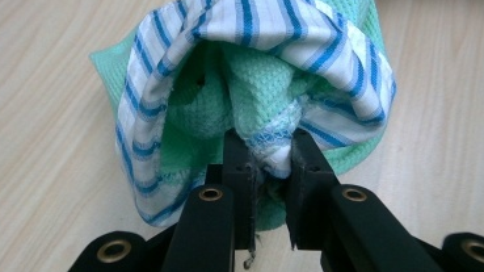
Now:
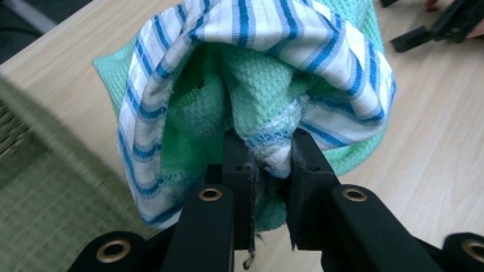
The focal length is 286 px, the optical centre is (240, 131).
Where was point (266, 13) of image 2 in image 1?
moved
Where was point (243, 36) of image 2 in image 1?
moved
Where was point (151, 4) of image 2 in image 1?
out of view
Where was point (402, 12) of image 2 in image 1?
out of view
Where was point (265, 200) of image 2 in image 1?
moved
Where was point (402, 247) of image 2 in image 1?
on the gripper
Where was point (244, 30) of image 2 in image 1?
moved
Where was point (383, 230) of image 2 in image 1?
on the gripper
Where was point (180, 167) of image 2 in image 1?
moved
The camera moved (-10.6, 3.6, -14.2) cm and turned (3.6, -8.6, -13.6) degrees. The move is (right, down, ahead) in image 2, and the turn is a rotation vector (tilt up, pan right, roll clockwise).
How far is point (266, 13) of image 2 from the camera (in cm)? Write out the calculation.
Same point in image 1: it moved, so can't triangulate
Depth by eye ≈ 7.6 cm
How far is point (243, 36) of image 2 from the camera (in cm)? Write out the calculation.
Same point in image 1: it moved, so can't triangulate
Depth by eye ≈ 7.2 cm
